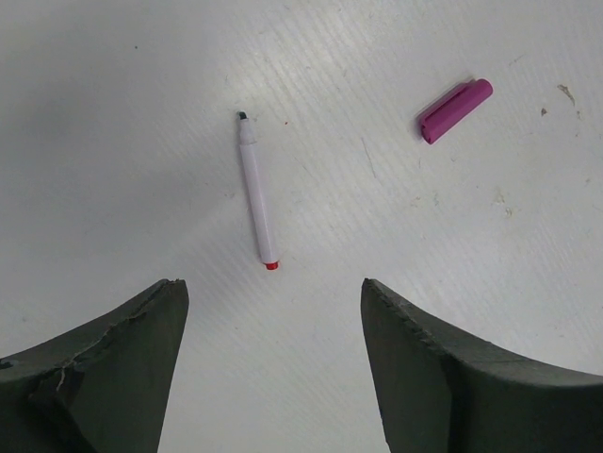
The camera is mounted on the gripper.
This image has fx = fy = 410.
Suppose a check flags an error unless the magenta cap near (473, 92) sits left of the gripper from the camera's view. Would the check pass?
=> no
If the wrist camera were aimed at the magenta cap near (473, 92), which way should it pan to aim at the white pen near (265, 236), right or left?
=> left
